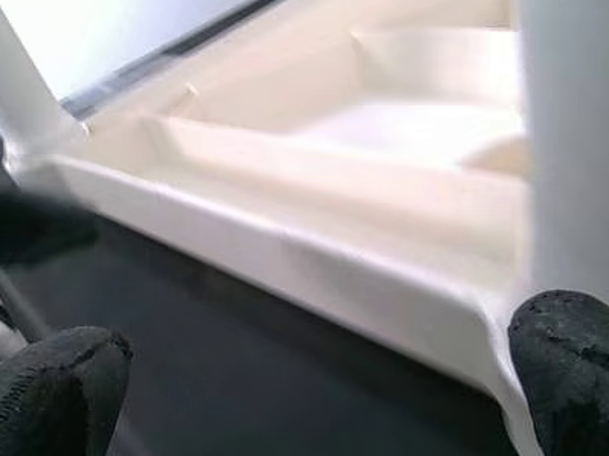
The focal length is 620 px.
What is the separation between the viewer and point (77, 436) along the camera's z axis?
0.240 feet

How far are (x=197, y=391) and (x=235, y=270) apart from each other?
0.055 m

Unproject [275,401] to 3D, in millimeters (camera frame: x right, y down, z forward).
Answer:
(-10, 62, 216)

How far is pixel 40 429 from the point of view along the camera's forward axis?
6.6 centimetres

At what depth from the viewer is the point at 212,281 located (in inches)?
11.19

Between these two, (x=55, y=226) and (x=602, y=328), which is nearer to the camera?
(x=602, y=328)

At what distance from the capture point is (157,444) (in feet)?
0.708

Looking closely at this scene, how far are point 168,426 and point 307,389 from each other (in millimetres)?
53

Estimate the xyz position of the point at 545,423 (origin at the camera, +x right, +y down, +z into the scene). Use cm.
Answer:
(3.3, 2.7, 8.6)

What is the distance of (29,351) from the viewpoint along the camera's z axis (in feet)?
0.256

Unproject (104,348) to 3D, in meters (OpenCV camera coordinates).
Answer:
(-0.029, 0.018, 0.088)

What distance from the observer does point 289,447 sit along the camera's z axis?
20.0 cm

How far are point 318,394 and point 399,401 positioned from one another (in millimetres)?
29

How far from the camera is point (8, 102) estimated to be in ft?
1.171

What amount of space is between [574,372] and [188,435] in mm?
165

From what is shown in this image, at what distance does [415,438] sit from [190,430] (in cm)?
8.1

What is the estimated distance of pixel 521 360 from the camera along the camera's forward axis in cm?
9.4

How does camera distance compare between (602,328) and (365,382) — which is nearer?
(602,328)

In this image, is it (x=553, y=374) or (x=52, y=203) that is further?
(x=52, y=203)

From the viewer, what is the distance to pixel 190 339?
0.837 feet
